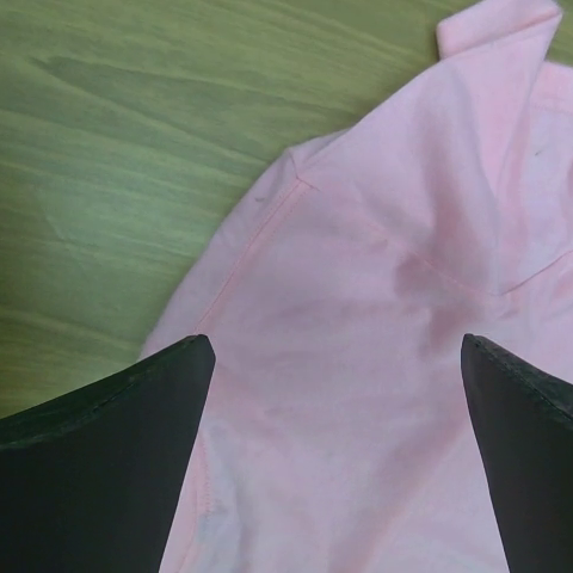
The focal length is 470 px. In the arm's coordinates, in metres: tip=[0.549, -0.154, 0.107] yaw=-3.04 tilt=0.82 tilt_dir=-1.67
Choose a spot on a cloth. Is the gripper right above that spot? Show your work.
Cloth: pixel (455, 215)
Going straight down, the gripper lands at: (305, 310)
Gap right in the image ≈ 0.078 m
Gap up in the image ≈ 0.048 m
Image right, in the arm's axes = (cos(yaw), sin(yaw)) = (cos(-3.04), sin(-3.04)) = (-0.995, -0.101)
Image up, in the arm's axes = (-sin(yaw), cos(yaw)) = (0.101, -0.995)
Move = gap right * image right + gap up * image up = 0.078 * (-0.995, -0.101) + 0.048 * (0.101, -0.995) = (-0.073, -0.056) m
New position = tip + move = (0.549, -0.154) + (-0.073, -0.056) = (0.476, -0.210) m
Length of the move = sqrt((-0.073)^2 + (-0.056)^2) = 0.092 m
Lined up (within 0.02 m)? 0.092 >= 0.02, so no
